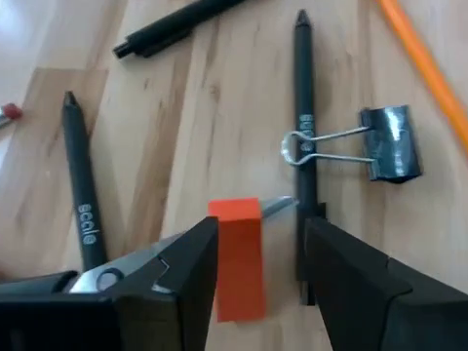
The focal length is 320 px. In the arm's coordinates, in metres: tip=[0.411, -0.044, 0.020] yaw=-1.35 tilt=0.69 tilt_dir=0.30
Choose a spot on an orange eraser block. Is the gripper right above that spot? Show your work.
Orange eraser block: at (240, 291)
Where the gripper would land: (268, 235)
Offset right in the image ≈ -0.011 m
Offset up in the image ≈ -0.019 m
Image right, in the arm's axes = (cos(yaw), sin(yaw)) = (cos(-1.35), sin(-1.35)) = (0.219, -0.976)
Image up, in the arm's axes = (-sin(yaw), cos(yaw)) = (0.976, 0.219)
Move = offset right × image right + offset up × image up = -0.011 × (0.219, -0.976) + (-0.019) × (0.976, 0.219) = (-0.021, 0.007) m
Target = tip + move = (0.411, -0.044) + (-0.021, 0.007) = (0.390, -0.037) m
Distance to move = √((-0.021)² + 0.007²) = 0.022 m
Lined up (within 0.02 m)? 0.022 ≥ 0.02, so no
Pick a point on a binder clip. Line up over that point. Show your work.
Binder clip: at (391, 155)
Where the gripper would land: (268, 235)
Offset right in the image ≈ 0.054 m
Offset up in the image ≈ 0.035 m
Image right, in the arm's axes = (cos(yaw), sin(yaw)) = (cos(-1.35), sin(-1.35)) = (0.219, -0.976)
Image up, in the arm's axes = (-sin(yaw), cos(yaw)) = (0.976, 0.219)
Move = offset right × image right + offset up × image up = 0.054 × (0.219, -0.976) + 0.035 × (0.976, 0.219) = (0.046, -0.045) m
Target = tip + move = (0.411, -0.044) + (0.046, -0.045) = (0.457, -0.089) m
Distance to move = √(0.046² + (-0.045)²) = 0.064 m
Lined up before the move (within 0.02 m)? 0.064 ≥ 0.02, so no
